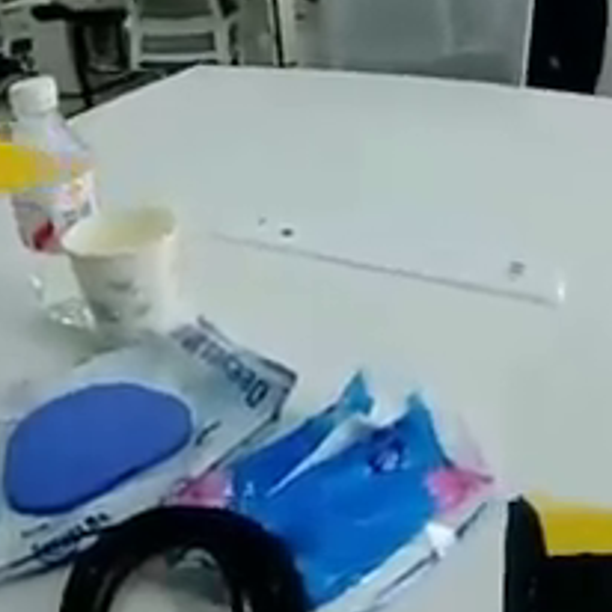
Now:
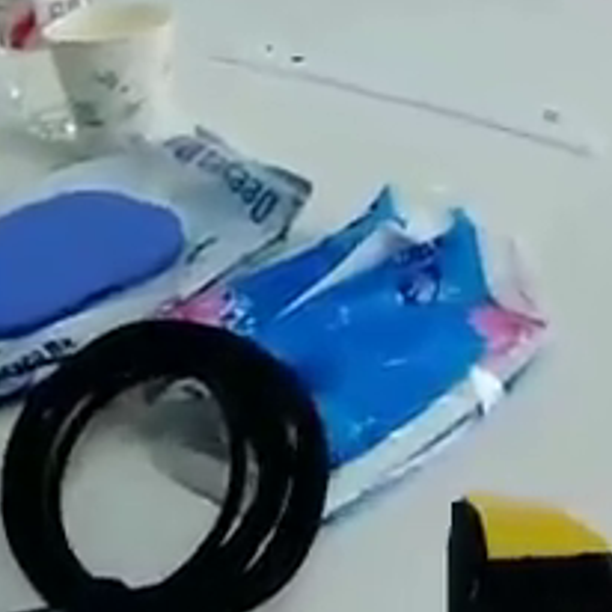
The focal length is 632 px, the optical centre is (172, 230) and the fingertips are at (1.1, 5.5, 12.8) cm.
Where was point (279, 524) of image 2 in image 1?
out of view
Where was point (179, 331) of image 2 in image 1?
[190, 513]
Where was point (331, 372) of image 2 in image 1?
[311, 536]
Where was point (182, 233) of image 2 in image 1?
[191, 420]
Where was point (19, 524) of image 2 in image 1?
out of view
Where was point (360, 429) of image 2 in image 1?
[334, 579]
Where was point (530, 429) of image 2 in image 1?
[484, 561]
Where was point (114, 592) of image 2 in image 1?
out of view
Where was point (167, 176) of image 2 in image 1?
[176, 366]
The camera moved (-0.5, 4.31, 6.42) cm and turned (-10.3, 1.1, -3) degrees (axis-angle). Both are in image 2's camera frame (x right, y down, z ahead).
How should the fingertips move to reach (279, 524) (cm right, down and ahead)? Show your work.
Match in image 1: out of view, so can't triangulate
Depth by eye ≈ 17.3 cm
Right of the camera ≈ 3.2 cm
Down from the camera ≈ 8.8 cm
From the fingertips = (right, down, depth) − fingertips = (3.2, 8.8, 17.3) − (1.1, 5.5, 12.8) = (2.1, 3.3, 4.5) cm
Between the fingers? no
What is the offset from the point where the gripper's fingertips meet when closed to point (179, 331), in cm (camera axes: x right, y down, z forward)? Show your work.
Match in image 1: (190, 513)
Lens distortion: too large to triangulate
Depth by eye ≈ 21.9 cm
Right of the camera = (x − centre x) × depth ÷ focal length = (179 − 172) × 21.9 ÷ 632 = 0.2 cm
Down from the camera = (y − centre y) × depth ÷ focal length = (331 − 230) × 21.9 ÷ 632 = 3.5 cm
From the fingertips = (right, down, depth) − fingertips = (0.2, 3.5, 21.9) − (1.1, 5.5, 12.8) = (-0.9, -2.0, 9.1) cm
Between the fingers? no
